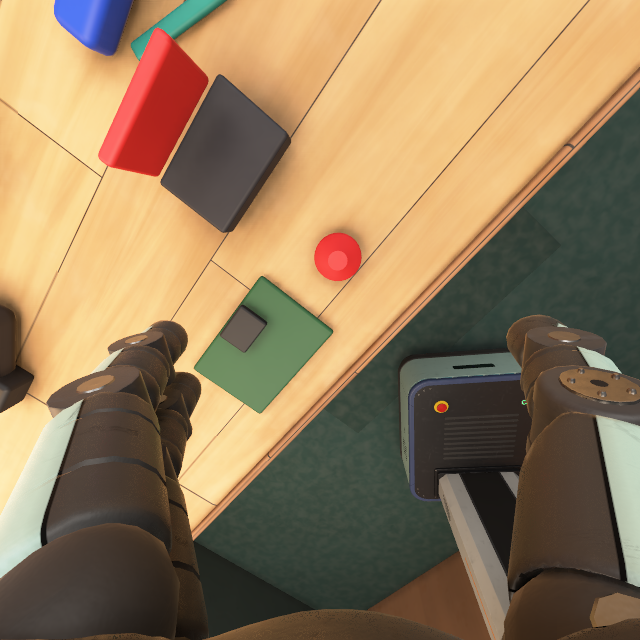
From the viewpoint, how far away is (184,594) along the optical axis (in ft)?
0.208

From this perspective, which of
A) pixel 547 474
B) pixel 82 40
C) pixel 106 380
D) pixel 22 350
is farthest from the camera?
pixel 22 350

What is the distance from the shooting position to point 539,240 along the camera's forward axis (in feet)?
3.457

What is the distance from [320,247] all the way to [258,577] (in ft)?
7.302

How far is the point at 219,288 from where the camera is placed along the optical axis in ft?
1.160

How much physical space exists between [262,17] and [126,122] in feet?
0.587

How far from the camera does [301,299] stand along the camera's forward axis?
352 millimetres

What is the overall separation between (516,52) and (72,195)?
1.531 feet

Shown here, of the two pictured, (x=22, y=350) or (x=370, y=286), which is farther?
(x=22, y=350)

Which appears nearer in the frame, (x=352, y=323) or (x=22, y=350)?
(x=352, y=323)

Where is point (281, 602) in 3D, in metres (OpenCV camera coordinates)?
(-0.229, 1.683, 1.757)

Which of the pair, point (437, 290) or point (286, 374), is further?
point (286, 374)

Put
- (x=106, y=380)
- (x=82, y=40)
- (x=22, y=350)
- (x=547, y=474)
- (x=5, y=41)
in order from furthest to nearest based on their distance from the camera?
(x=22, y=350), (x=5, y=41), (x=82, y=40), (x=106, y=380), (x=547, y=474)

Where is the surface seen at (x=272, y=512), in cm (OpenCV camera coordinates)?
(-25.6, 103.9, 159.1)

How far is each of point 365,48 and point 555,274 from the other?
117.4 cm

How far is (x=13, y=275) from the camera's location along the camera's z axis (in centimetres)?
36.4

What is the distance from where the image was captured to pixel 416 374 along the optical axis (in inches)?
41.25

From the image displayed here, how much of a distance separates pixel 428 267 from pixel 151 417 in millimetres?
313

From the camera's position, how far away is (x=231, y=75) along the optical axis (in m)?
0.282

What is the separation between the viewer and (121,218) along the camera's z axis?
0.333 m

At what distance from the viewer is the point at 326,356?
37.5 cm

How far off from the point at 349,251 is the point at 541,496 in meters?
0.268

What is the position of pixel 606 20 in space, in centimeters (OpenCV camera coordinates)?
(24.6, -25.7, 25.3)
